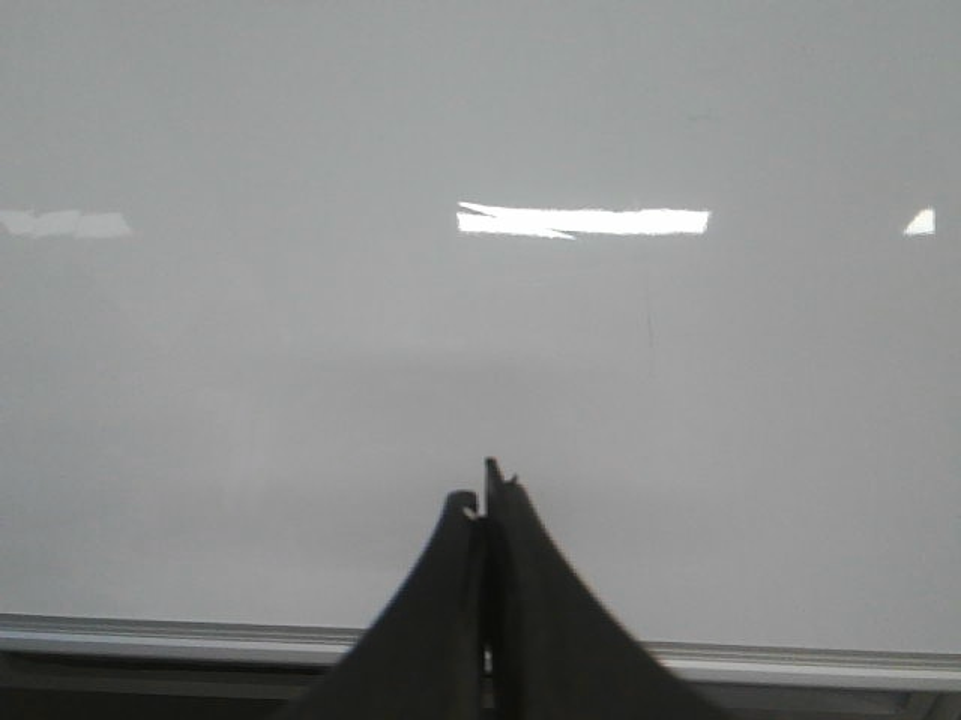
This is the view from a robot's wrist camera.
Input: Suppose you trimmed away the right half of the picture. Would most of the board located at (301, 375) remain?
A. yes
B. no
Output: A.
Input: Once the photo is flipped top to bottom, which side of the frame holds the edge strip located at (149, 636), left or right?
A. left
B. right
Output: A.
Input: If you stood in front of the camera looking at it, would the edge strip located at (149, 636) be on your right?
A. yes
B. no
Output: A.
